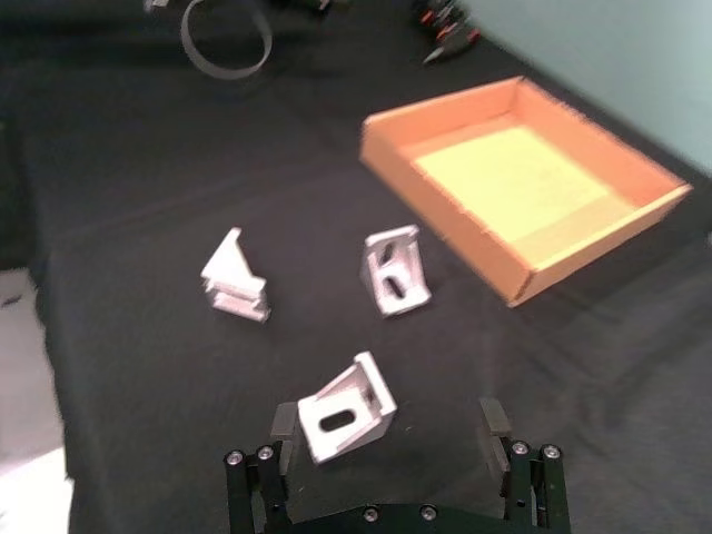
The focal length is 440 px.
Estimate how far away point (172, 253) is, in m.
0.317
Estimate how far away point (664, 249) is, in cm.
37.9
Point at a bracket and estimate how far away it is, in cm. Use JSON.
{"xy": [236, 292], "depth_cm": 26.8}
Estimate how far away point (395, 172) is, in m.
0.375
